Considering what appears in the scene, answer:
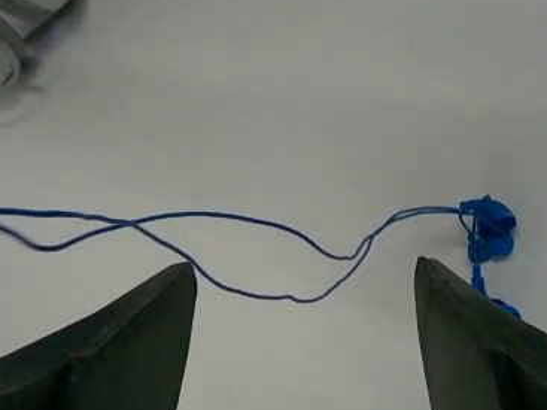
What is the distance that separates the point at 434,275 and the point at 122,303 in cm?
6.6

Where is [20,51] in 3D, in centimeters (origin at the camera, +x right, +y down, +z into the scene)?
(-19.0, -11.6, 45.7)

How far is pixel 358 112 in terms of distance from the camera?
12.05 inches

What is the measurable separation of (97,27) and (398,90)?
263 millimetres

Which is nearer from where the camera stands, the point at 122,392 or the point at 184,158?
the point at 122,392

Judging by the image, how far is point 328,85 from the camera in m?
0.322

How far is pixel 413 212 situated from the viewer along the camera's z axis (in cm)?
27.2

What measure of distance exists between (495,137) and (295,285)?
119 mm

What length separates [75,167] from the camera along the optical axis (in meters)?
0.416

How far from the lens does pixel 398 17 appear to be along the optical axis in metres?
0.311

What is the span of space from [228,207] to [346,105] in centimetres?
8.6

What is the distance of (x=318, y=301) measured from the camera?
0.934 feet

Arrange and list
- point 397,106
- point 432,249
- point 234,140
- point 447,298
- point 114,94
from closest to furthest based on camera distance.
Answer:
point 447,298 < point 432,249 < point 397,106 < point 234,140 < point 114,94

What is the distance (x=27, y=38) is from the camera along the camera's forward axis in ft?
1.647

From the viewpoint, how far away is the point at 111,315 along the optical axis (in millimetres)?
110

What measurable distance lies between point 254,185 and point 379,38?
0.345ft

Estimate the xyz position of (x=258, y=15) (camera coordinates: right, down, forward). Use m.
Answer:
(-0.009, -0.118, 0.368)

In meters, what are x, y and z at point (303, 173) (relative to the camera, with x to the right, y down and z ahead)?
(0.016, -0.017, 0.313)

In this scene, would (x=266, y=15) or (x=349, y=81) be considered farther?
(x=266, y=15)

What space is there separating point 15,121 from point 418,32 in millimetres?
324

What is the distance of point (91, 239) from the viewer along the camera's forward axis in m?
0.385

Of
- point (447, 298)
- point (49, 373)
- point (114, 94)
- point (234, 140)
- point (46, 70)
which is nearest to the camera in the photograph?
point (49, 373)
